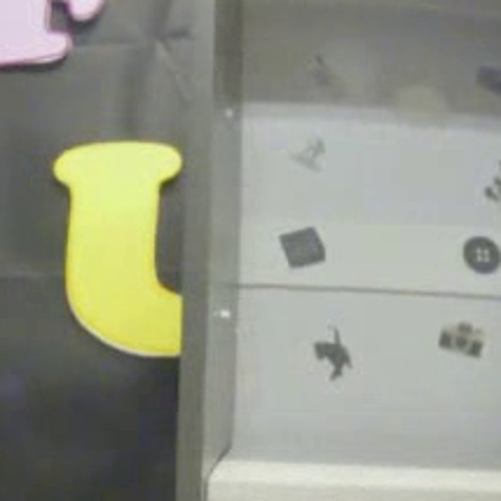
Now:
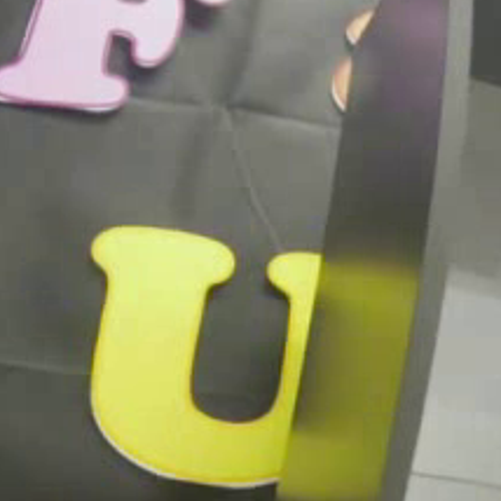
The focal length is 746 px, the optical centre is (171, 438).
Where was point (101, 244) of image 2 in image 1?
[62, 165]
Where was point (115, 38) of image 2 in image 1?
[53, 2]
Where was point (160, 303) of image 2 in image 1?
[118, 203]
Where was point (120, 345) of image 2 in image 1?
[87, 245]
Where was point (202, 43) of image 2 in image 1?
out of view
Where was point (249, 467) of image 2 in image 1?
hidden
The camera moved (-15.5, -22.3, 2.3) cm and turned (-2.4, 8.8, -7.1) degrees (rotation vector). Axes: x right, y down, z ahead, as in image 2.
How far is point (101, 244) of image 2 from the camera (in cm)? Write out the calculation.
Match in image 1: (62, 165)
Lens distortion: too large to triangulate
Depth ≈ 89.5 cm
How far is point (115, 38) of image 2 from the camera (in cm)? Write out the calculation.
Match in image 1: (53, 2)
Lens distortion: too large to triangulate
Depth ≈ 91.3 cm
